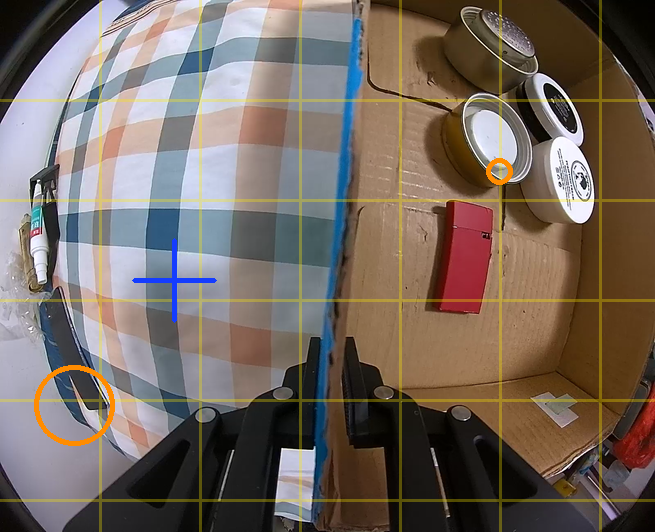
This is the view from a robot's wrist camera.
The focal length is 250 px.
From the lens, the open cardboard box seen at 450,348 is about 16.0cm away.
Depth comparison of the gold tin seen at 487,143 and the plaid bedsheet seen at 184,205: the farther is the plaid bedsheet.
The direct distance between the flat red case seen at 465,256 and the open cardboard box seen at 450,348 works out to 6.7cm.
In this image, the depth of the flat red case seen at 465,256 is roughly 14.0cm.
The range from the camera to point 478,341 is 16.0cm.
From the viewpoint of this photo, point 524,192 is 14.5cm away.
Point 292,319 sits 15.9cm from the camera.
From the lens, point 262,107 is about 13.7cm away.
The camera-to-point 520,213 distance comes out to 15.1cm.
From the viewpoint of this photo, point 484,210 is 13.6cm away.
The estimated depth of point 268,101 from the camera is 13.6cm.
